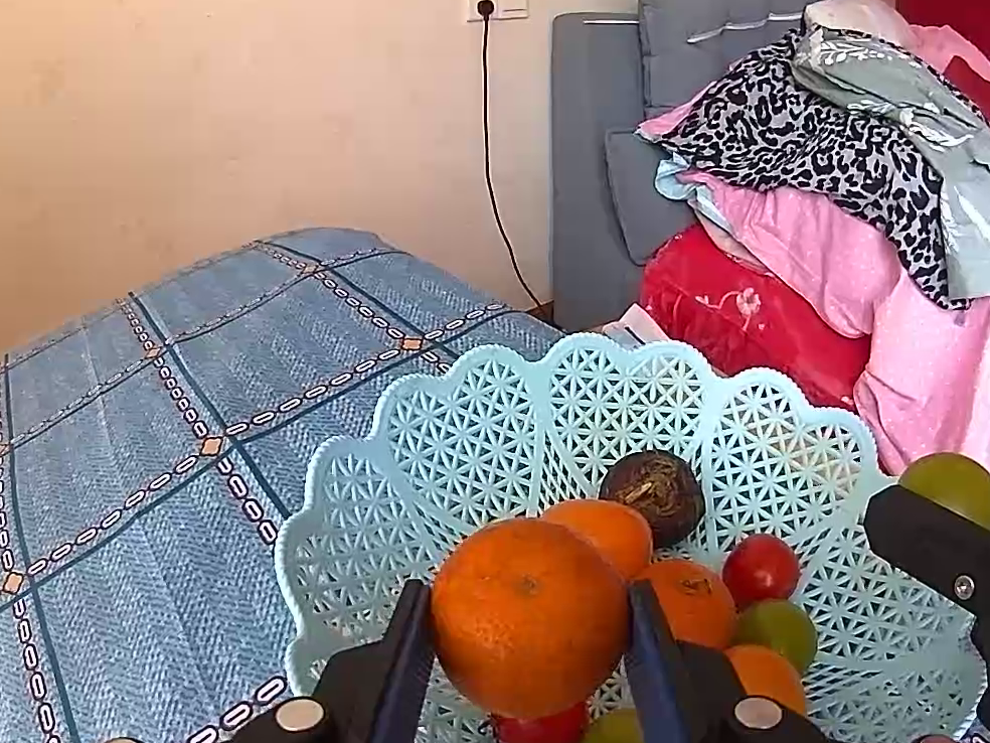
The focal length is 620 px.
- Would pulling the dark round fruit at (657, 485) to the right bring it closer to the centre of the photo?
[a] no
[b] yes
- [a]
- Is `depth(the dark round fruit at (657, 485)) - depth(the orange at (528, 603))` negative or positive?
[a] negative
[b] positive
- [b]
